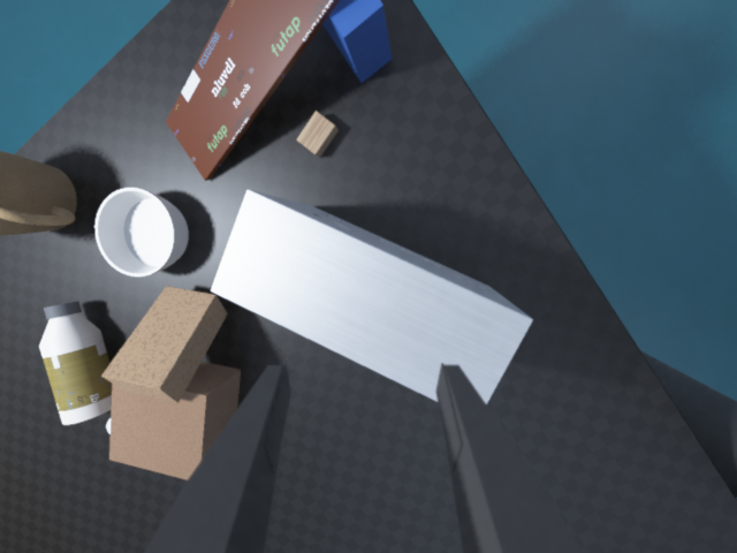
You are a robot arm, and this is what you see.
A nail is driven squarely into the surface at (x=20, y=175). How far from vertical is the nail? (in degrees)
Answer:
86°
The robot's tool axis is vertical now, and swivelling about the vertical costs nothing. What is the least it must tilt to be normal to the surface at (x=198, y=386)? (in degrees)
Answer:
90°
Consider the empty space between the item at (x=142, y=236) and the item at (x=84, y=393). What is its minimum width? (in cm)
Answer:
7.4cm
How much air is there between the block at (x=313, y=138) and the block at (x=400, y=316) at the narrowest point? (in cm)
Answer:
4.8cm
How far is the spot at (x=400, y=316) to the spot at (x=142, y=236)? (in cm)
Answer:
32.1cm
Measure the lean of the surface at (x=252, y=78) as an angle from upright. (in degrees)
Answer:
67°
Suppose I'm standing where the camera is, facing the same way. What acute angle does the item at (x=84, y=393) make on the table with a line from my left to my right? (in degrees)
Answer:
78°
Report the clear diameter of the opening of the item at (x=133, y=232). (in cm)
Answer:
8.4cm
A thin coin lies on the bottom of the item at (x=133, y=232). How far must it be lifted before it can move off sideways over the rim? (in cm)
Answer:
2.6cm
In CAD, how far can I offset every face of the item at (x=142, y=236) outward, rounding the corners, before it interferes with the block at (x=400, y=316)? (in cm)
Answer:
10.9cm
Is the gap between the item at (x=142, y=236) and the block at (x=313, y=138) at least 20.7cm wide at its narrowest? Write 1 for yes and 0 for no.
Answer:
0
